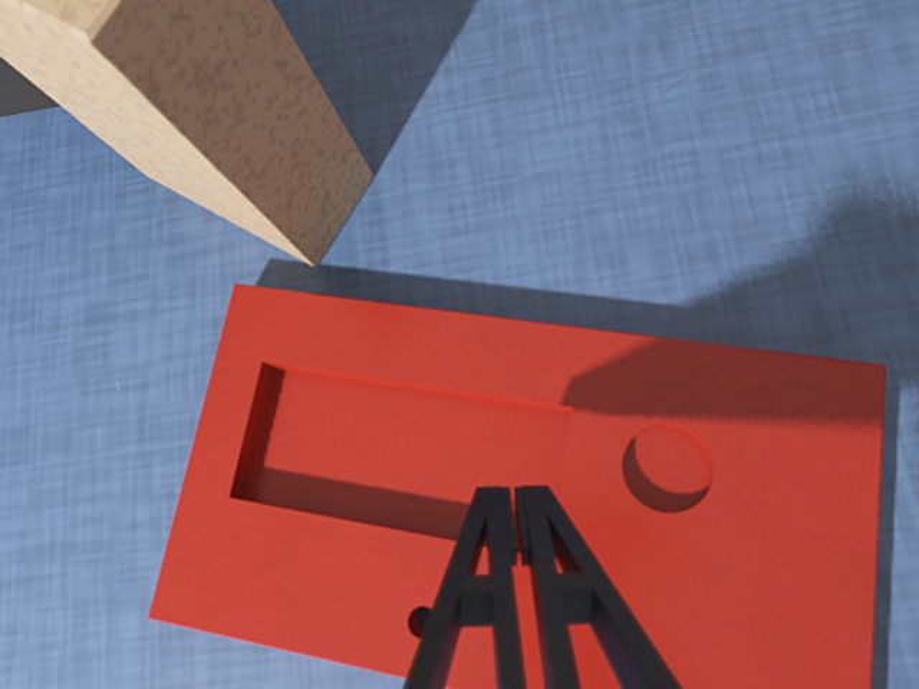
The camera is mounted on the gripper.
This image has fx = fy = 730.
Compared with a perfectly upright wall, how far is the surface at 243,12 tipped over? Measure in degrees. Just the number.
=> 0
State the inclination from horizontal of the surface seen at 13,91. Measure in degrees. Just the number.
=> 90
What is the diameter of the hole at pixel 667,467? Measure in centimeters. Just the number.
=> 2
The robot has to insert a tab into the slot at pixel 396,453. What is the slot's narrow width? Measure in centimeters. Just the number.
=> 3
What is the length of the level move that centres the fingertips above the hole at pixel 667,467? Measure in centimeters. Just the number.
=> 3
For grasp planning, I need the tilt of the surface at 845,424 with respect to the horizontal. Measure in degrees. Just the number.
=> 0
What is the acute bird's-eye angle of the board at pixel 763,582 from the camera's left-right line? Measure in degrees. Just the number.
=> 10
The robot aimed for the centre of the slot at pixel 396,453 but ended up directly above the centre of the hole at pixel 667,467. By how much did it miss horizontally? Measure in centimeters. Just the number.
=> 6
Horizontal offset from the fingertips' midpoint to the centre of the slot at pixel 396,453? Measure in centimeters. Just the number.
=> 3
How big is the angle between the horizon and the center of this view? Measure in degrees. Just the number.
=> 73
